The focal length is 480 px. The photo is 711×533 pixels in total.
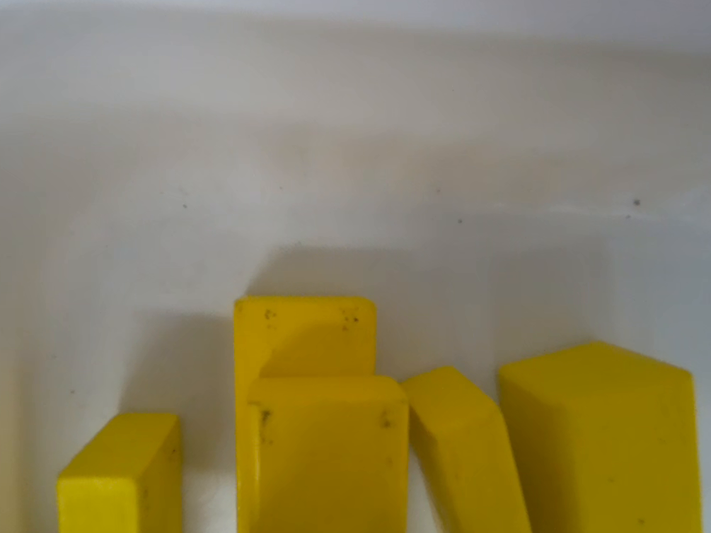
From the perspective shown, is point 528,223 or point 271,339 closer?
point 271,339

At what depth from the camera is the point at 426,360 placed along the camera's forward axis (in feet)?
0.378

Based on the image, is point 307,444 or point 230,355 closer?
point 307,444

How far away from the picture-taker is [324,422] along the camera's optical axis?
0.082 m

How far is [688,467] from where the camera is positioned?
95 mm

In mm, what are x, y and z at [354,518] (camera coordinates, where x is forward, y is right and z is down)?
(84, 0, 44)

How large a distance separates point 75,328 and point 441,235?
0.280ft

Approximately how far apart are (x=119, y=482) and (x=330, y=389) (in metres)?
0.040

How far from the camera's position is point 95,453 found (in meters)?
0.086

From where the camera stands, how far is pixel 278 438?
8.1 centimetres

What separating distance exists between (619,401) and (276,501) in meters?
0.067

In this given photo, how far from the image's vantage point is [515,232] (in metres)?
0.115

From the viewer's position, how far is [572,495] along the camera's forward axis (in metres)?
0.092

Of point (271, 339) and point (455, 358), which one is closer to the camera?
point (271, 339)

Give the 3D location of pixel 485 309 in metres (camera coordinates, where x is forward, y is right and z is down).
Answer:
(0.116, 0.031, 0.010)

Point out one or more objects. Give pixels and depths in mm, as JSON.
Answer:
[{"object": "top yellow block", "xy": [326, 485], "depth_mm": 83}]

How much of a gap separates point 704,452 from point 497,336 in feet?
0.218

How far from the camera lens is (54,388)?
101 millimetres
